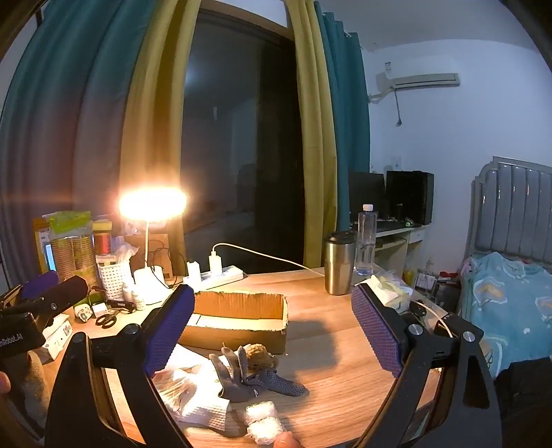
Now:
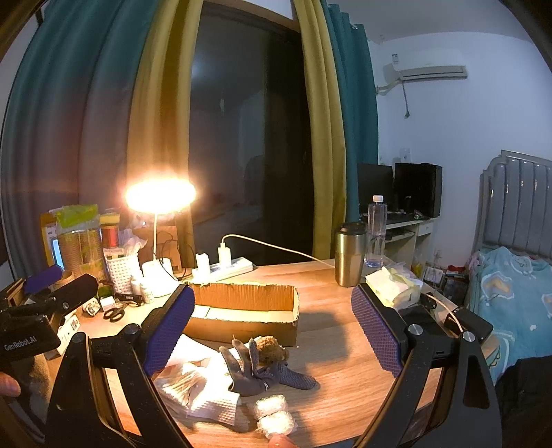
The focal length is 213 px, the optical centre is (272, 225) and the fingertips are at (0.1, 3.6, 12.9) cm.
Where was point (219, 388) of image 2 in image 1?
[209, 394]
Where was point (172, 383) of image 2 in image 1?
[163, 389]
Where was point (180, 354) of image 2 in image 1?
[170, 361]
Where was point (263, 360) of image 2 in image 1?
[252, 368]
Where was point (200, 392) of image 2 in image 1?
[191, 398]
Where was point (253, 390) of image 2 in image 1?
[242, 396]
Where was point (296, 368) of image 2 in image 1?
[285, 375]
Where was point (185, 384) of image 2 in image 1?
[176, 390]
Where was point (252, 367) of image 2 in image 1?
[241, 374]
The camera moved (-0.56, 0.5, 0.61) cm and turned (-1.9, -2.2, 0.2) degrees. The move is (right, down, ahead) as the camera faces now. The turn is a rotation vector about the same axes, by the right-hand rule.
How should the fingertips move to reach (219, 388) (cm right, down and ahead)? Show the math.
Match in image 1: (209, 394)
Lens distortion: too large to triangulate
Estimated depth ≈ 22.4 cm
Right of the camera ≈ -7.4 cm
Down from the camera ≈ 22.7 cm
Offset = (right, down, depth) - fingertips = (-7.4, 22.7, 22.4) - (0.1, 3.6, 12.9) = (-7.5, 19.1, 9.5) cm
If I closed now, would that point be between the fingertips? no
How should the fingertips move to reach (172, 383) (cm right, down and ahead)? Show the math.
Match in image 1: (163, 389)
Lens distortion: too large to triangulate
Estimated depth ≈ 21.9 cm
Right of the camera ≈ -14.6 cm
Down from the camera ≈ 22.9 cm
Offset = (right, down, depth) - fingertips = (-14.6, 22.9, 21.9) - (0.1, 3.6, 12.9) = (-14.7, 19.3, 9.0) cm
If I closed now, would that point be between the fingertips? no
